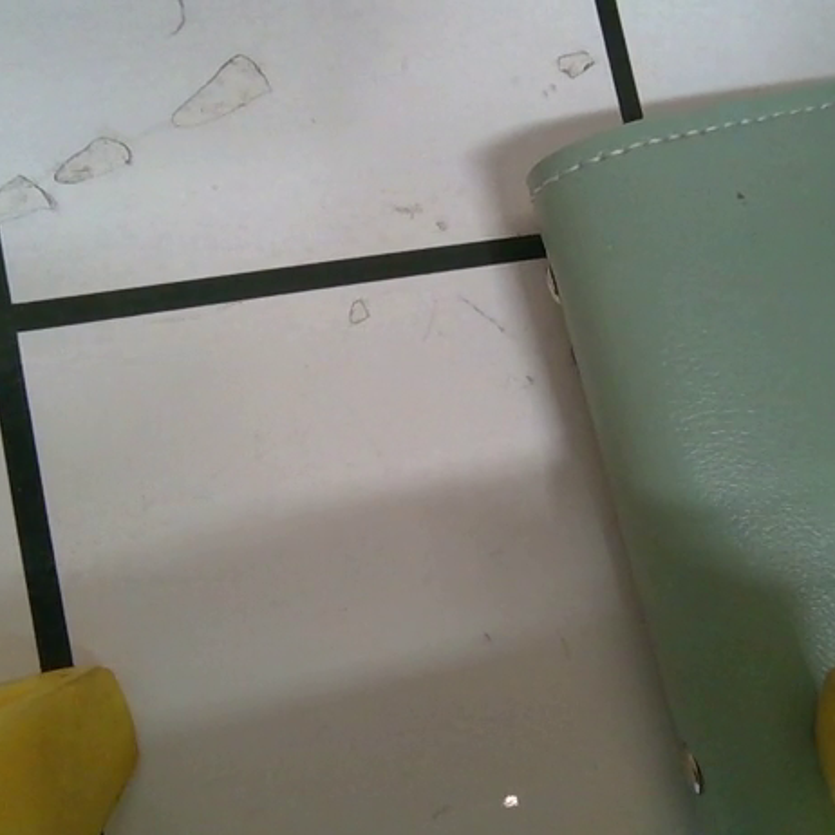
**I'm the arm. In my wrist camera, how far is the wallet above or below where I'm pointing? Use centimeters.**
up 4.2 centimeters

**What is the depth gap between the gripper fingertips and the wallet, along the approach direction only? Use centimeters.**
2.6 centimeters

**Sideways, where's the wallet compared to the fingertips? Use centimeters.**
right 4.6 centimeters

